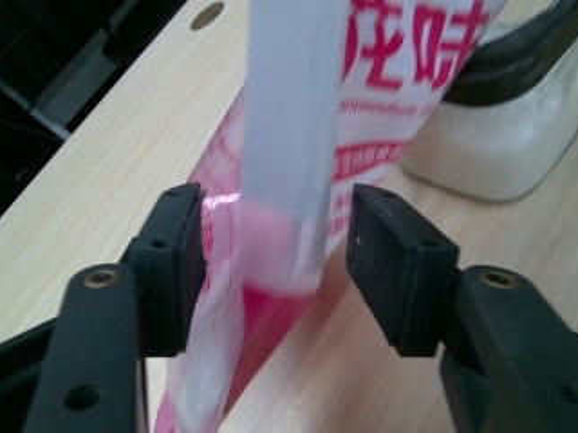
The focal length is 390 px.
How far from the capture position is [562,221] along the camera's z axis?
0.576 ft

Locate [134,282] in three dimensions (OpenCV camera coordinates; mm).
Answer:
(-29, 12, 70)

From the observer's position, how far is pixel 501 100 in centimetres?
13.7

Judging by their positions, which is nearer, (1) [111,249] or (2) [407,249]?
(2) [407,249]

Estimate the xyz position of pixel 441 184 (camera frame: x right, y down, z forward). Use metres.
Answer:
(0.075, -0.016, 0.202)

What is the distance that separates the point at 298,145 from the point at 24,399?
72mm

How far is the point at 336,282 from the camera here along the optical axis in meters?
0.205

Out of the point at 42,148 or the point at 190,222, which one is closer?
the point at 190,222

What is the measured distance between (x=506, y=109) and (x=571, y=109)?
0.045 metres

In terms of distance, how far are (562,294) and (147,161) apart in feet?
1.030

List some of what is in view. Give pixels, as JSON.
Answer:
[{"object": "clear jar", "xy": [519, 116]}]

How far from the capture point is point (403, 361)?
0.173 meters

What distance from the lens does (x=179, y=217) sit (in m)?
0.085

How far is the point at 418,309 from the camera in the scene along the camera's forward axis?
0.081 meters

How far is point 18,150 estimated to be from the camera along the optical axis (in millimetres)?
1431

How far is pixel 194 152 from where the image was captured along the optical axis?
0.323 m

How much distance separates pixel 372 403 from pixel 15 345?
0.146m

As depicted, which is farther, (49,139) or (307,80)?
(49,139)
